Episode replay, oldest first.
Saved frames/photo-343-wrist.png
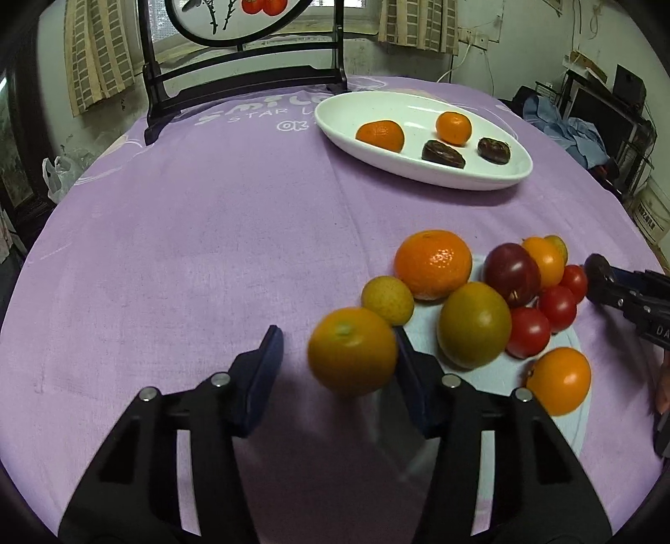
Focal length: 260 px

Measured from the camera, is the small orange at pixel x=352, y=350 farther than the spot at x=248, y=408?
yes
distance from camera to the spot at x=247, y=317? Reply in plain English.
12.9 centimetres from the camera.
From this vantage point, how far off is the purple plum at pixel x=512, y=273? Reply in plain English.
Roughly 11.5 centimetres from the viewpoint.
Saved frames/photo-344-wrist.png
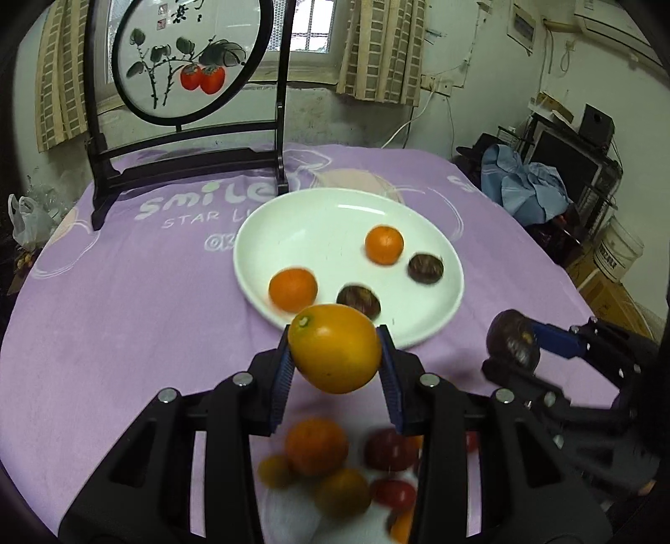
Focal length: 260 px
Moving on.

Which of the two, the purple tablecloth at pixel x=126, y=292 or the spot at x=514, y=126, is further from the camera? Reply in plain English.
That would be the spot at x=514, y=126.
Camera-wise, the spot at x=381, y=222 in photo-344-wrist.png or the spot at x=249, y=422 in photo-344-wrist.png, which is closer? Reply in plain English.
The nearer one is the spot at x=249, y=422 in photo-344-wrist.png.
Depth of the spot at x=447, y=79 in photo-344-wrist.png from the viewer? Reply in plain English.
89.7 centimetres from the camera.
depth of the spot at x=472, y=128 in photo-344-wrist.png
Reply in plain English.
110.0 centimetres.
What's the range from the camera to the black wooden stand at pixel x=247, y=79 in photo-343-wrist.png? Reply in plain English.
Roughly 34.7 centimetres from the viewpoint.
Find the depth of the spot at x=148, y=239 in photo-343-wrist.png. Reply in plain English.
I'd say 16.2 centimetres.
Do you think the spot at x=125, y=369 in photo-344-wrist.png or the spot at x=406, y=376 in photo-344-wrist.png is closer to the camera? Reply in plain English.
The spot at x=406, y=376 in photo-344-wrist.png is closer to the camera.
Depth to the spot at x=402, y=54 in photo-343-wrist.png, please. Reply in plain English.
It's about 78.5 centimetres away.
